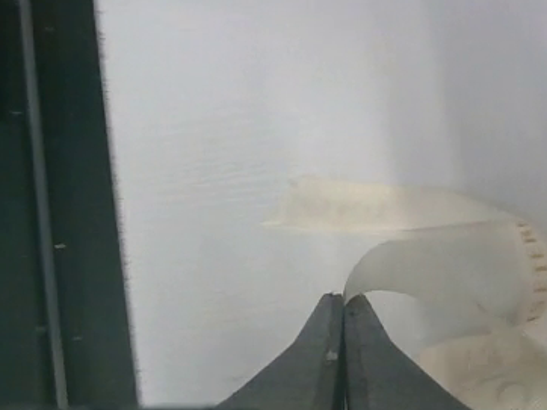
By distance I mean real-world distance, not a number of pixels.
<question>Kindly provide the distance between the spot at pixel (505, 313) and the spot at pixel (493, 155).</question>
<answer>Estimated: 8.5 cm.</answer>
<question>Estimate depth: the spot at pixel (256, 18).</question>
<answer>32.0 cm from the camera.</answer>
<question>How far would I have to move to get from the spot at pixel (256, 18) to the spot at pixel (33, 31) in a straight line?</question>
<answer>That's roughly 11.0 cm.</answer>
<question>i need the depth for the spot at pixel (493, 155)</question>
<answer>It's about 30.5 cm away.</answer>
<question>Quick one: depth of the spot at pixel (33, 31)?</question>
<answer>The camera is 31.5 cm from the spot at pixel (33, 31).</answer>
